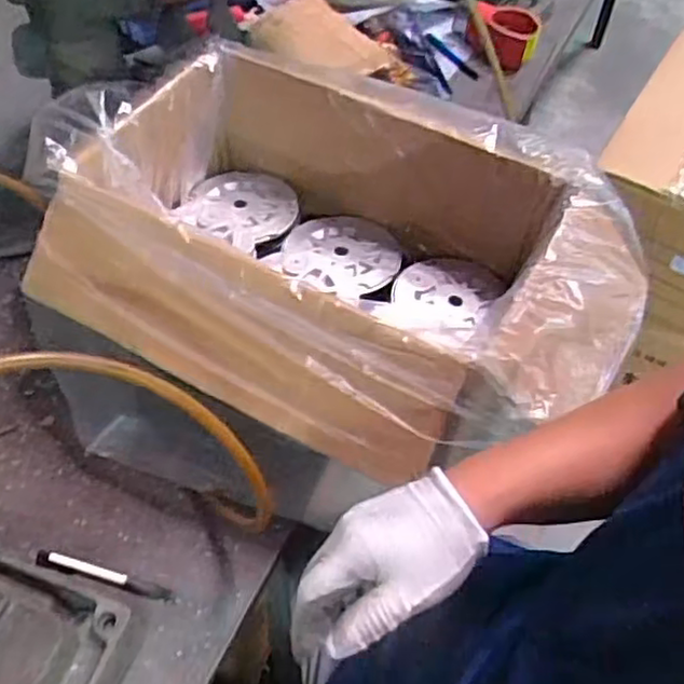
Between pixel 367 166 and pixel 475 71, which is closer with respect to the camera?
pixel 367 166

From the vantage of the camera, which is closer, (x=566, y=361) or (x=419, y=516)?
(x=419, y=516)

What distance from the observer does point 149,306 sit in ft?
2.204

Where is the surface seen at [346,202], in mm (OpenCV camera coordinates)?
(6, -168, 884)

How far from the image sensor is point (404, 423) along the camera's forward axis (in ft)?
1.965

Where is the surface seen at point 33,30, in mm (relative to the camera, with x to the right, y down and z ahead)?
(-388, -392, 923)

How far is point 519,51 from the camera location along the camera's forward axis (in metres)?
1.121

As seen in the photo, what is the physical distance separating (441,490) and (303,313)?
223 mm

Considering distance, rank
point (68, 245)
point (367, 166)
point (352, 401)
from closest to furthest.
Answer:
point (352, 401)
point (68, 245)
point (367, 166)

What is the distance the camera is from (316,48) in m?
0.980

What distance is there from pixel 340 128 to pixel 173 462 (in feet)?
1.314

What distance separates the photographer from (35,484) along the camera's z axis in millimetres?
748

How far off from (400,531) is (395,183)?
48.5cm

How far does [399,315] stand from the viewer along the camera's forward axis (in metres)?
0.786

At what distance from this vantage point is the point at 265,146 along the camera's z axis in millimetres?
897

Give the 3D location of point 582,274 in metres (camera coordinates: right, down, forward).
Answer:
(0.213, -0.060, 0.652)

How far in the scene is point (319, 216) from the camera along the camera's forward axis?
897 mm

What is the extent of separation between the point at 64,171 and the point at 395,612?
1.702 ft

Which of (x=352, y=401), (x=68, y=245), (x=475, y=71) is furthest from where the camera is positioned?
(x=475, y=71)

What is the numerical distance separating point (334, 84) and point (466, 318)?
29.0 cm

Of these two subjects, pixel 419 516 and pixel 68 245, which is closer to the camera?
pixel 419 516

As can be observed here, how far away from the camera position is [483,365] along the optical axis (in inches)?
22.58

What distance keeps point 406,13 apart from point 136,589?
35.54 inches
